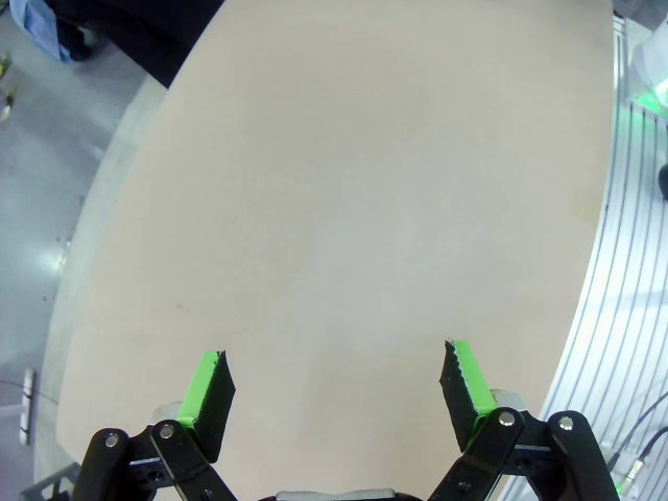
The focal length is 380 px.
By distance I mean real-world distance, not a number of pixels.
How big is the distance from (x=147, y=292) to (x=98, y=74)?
2.027 m

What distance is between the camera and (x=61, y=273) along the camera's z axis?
5.085 ft

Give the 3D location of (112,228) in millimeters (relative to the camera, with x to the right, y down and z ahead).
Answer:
(-314, -40, 473)

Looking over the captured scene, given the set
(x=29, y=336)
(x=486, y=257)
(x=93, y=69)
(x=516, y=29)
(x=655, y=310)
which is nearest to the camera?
(x=486, y=257)

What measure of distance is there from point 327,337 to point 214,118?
319mm

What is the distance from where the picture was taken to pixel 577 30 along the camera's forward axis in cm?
40.0

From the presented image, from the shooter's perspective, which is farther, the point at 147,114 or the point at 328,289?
the point at 147,114

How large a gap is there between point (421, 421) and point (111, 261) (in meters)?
0.447

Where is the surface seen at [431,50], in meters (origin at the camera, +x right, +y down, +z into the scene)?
(0.127, -0.266, 0.430)

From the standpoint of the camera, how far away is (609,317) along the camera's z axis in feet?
1.540

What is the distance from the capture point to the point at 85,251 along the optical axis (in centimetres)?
153.5

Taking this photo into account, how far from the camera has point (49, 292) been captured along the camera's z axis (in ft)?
5.084

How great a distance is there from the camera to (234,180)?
0.447 metres

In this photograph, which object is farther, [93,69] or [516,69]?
[93,69]

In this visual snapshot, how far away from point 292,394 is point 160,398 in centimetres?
18.0

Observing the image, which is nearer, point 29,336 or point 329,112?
point 329,112

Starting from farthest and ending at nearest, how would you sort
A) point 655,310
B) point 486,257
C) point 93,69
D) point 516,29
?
point 93,69, point 655,310, point 516,29, point 486,257

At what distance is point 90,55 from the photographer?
5.833 ft

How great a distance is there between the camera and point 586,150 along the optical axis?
0.378 m

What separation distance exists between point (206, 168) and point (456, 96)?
325mm

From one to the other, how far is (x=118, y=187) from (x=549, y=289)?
1.750 metres

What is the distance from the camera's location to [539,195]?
1.253ft

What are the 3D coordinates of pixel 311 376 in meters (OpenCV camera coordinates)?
(-0.024, 0.130, 0.397)
